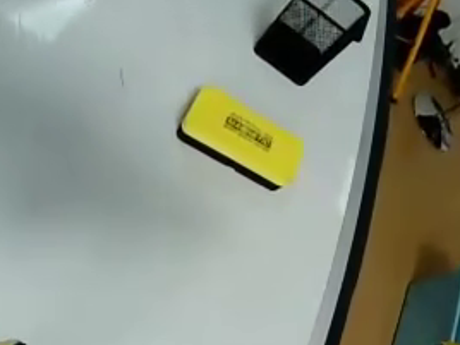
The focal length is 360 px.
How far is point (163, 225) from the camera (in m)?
0.285
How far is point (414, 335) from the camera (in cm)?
122.8
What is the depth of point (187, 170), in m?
0.307
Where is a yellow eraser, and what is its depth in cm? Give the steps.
Position in the image: (218, 126)
Edge pixels: (188, 108), (297, 169)
Size in pixels = sqrt((297 - 188)**2 + (169 - 108)**2) = 125 px
Actual size ~ 11.0 cm
Distance = focal length * actual size / size in pixels = 360 * 11.0 / 125 = 31.7 cm
